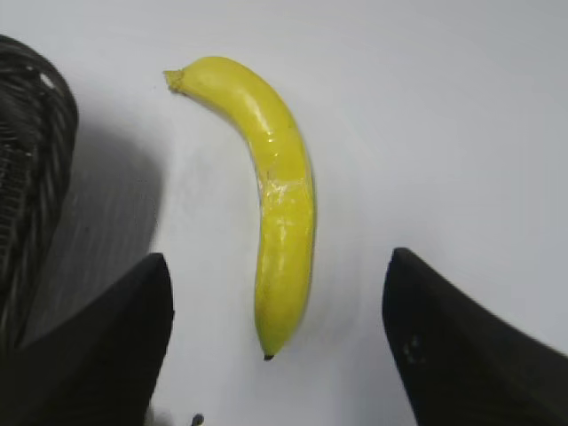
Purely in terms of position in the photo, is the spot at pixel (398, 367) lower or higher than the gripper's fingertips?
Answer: Lower.
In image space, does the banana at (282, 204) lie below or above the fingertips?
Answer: Above.
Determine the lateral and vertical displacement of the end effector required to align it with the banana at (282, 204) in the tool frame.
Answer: 0.2 centimetres right, then 2.6 centimetres down.
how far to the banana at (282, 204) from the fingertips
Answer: Roughly 11.1 centimetres.
